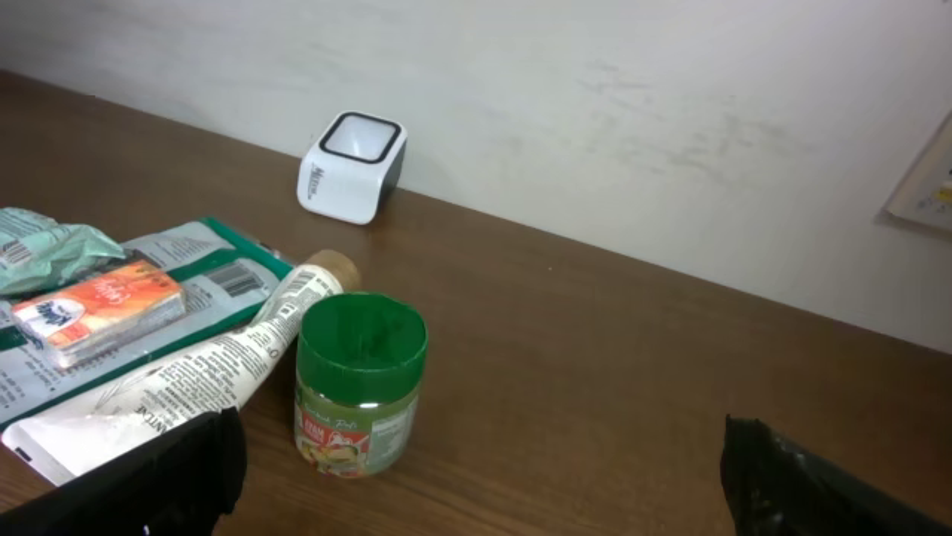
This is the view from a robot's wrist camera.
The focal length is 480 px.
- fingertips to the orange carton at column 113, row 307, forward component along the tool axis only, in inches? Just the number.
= 7.1
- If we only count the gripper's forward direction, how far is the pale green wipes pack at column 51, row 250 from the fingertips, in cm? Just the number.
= 20.6
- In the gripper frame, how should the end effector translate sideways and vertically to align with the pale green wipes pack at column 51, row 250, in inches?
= 10.6 left, 1.8 down
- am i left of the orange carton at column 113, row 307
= no
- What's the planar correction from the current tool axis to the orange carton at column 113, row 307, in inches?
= 8.6 left, 2.8 down
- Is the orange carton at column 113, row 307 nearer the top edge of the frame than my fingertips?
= yes
